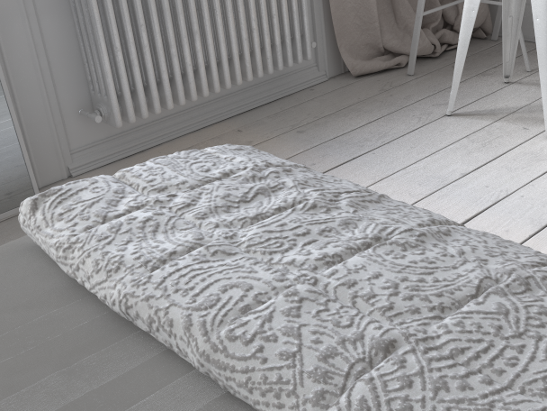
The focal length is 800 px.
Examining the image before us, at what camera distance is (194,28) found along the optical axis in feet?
8.55

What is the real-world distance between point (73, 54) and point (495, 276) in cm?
202

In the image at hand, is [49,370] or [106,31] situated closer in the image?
[49,370]

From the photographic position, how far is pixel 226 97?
2928 mm

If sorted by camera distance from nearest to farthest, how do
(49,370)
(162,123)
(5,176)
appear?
(49,370) < (5,176) < (162,123)

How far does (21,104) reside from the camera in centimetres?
243

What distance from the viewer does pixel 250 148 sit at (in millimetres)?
1195

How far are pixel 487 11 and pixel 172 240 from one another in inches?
110

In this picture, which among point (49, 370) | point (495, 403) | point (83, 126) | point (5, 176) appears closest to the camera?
point (495, 403)

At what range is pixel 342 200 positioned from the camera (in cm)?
96

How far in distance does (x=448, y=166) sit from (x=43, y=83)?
48.7 inches

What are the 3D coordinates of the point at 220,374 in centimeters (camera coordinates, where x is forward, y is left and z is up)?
(71, 5, -15)

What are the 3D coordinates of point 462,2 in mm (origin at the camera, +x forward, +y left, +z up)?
(3267, -790, 848)

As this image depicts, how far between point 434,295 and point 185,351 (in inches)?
9.2

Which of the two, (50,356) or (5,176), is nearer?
(50,356)

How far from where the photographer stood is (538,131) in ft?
8.27

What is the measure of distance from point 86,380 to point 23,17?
1817 millimetres

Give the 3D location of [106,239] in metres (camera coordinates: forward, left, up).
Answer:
(0.92, 0.19, -0.04)

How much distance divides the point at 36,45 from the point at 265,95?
90 cm

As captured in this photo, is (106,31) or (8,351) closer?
(8,351)

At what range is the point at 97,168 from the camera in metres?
2.63

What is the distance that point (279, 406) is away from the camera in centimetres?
65

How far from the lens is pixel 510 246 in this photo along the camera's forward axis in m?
0.85
